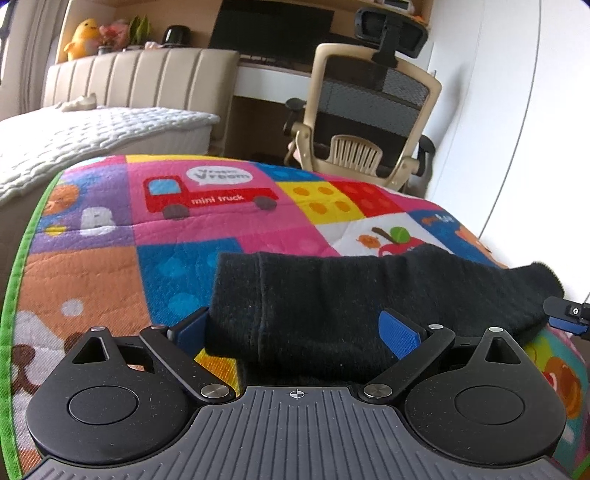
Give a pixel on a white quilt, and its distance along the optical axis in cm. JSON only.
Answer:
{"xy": [92, 137], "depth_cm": 53.8}

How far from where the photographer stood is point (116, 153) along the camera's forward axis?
0.540 meters

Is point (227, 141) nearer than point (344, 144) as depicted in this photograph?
No

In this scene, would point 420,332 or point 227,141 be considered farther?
point 227,141

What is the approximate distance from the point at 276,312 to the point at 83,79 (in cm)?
179.7

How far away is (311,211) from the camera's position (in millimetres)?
335

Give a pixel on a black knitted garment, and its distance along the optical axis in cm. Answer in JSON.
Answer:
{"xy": [369, 295], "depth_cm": 17.7}

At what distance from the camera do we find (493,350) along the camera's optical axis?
76 mm

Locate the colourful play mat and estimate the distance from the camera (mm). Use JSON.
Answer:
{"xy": [207, 207], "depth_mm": 280}

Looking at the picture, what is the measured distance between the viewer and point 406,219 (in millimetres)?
393

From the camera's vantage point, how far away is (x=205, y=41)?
1398 mm

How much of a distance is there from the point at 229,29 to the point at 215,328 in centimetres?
175.8

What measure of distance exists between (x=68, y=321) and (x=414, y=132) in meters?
1.091

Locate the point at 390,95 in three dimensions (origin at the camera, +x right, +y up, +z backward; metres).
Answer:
(0.335, 0.525, -0.849)

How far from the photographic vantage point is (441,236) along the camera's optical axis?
37.9 cm

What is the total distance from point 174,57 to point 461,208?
136.5 cm

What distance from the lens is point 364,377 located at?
0.443 feet

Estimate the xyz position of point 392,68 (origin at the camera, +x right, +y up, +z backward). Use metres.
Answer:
(0.317, 0.577, -0.751)

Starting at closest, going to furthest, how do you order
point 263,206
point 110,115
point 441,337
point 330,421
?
point 330,421 < point 441,337 < point 263,206 < point 110,115

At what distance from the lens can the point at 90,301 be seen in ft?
0.466

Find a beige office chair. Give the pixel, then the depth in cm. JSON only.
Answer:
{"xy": [369, 122], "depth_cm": 95.2}
